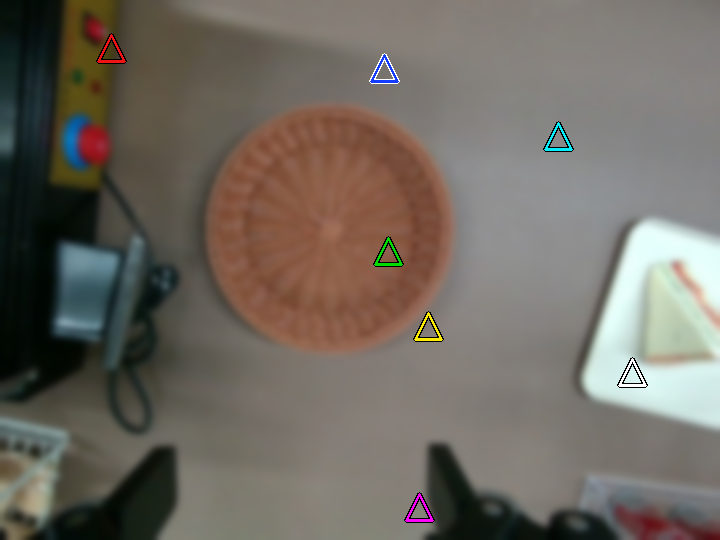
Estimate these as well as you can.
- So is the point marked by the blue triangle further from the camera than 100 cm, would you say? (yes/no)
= No
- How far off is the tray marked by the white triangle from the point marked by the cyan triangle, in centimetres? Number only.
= 35.1
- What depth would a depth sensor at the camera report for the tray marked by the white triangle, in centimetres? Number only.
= 62.1
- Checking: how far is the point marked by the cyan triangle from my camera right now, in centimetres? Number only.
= 57.5
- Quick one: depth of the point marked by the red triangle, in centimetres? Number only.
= 50.0
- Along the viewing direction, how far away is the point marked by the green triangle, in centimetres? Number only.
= 55.6
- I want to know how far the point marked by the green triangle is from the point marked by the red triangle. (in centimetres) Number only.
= 40.0
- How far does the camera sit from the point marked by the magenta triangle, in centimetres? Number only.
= 61.7
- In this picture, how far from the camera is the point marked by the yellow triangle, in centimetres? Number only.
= 58.9
